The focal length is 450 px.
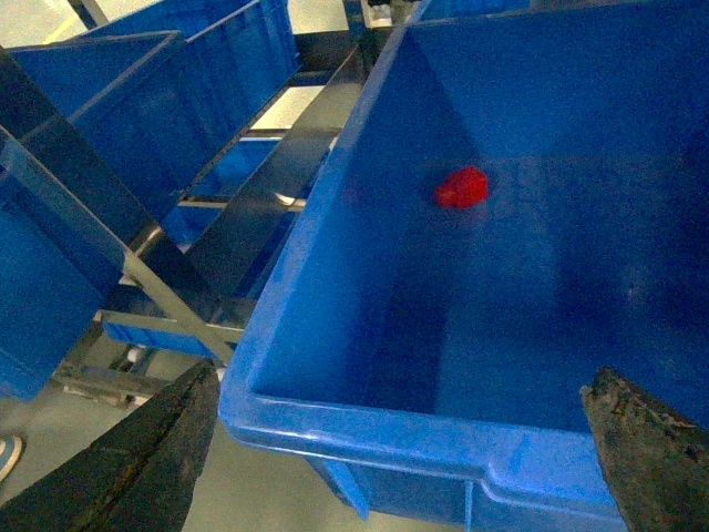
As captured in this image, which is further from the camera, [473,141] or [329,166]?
[473,141]

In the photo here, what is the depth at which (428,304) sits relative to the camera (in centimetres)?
43.3

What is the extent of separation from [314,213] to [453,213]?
0.277 m

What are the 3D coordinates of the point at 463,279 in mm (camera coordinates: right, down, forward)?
(104, 3, 447)

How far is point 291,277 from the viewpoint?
0.240 m

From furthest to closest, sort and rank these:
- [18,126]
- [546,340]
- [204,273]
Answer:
[204,273], [546,340], [18,126]

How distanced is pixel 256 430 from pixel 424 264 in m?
0.318

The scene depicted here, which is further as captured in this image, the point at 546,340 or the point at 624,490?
the point at 546,340

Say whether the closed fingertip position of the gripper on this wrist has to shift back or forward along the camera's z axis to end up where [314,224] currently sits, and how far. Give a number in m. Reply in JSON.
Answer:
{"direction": "forward", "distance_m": 0.168}

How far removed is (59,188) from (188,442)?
30.8 centimetres

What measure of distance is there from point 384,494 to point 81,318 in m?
0.389

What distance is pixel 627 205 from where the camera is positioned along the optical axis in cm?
48.0

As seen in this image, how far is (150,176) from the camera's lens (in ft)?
1.835

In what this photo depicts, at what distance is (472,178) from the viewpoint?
50.6 cm

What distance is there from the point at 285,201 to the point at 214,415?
0.559 metres

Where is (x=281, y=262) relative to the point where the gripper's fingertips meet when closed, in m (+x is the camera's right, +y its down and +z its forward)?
(-0.053, -0.031, 0.149)

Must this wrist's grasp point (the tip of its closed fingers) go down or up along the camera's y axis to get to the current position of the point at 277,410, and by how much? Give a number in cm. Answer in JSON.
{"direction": "down", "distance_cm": 3.4}

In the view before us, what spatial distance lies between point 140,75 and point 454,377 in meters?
0.492

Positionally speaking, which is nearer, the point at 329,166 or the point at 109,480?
the point at 109,480

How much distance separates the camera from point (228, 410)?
0.191 meters

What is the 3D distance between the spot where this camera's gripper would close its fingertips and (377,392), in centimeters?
28.5

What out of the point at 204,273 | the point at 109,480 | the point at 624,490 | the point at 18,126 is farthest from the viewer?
the point at 204,273

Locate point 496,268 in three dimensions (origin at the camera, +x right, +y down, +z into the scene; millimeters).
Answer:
(139, -8, 450)

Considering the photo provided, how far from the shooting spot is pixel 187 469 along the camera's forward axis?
8.4 centimetres

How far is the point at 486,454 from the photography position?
156mm

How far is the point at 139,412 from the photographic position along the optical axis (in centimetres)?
7.8

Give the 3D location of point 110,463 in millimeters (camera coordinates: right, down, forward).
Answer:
(-38, 28, 67)
